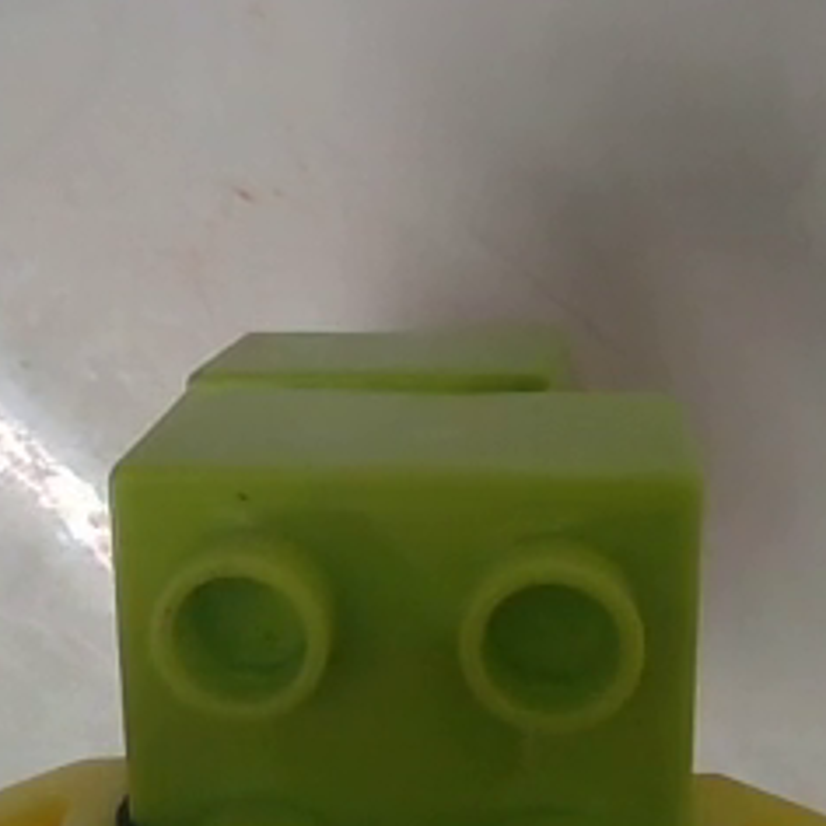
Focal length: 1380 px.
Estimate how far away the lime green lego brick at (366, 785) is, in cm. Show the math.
Real size ≈ 3.1 cm
Edge pixels: (131, 785), (687, 785)
Apparent size = 687 - 131 = 556 px
Depth = focal length × real size / apparent size = 1380 × 3.1 / 556 = 7.7 cm
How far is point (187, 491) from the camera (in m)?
0.075
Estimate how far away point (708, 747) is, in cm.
17.7
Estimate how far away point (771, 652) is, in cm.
17.3
